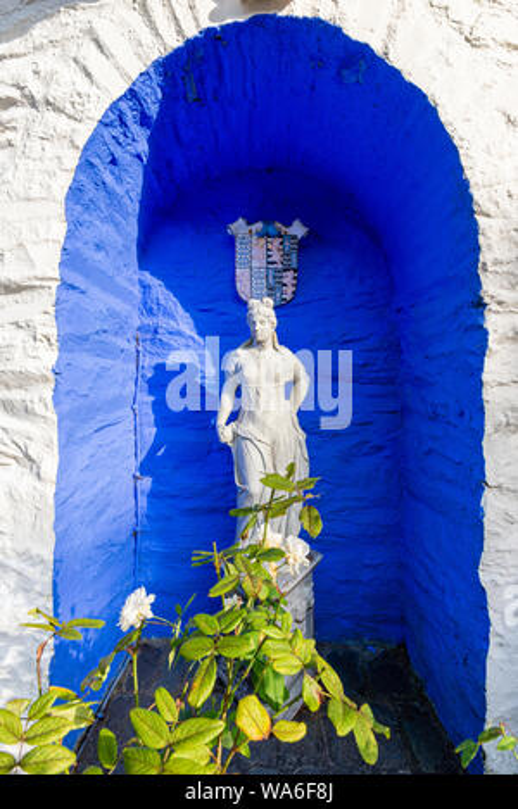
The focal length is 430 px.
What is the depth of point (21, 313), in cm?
99.1
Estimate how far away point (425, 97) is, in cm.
100.2
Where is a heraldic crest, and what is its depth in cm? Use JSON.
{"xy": [266, 259], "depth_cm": 151.3}
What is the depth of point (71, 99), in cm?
103.9
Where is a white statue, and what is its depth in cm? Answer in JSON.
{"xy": [263, 414], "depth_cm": 122.7}
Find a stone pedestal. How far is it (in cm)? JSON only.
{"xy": [301, 623], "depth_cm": 119.4}
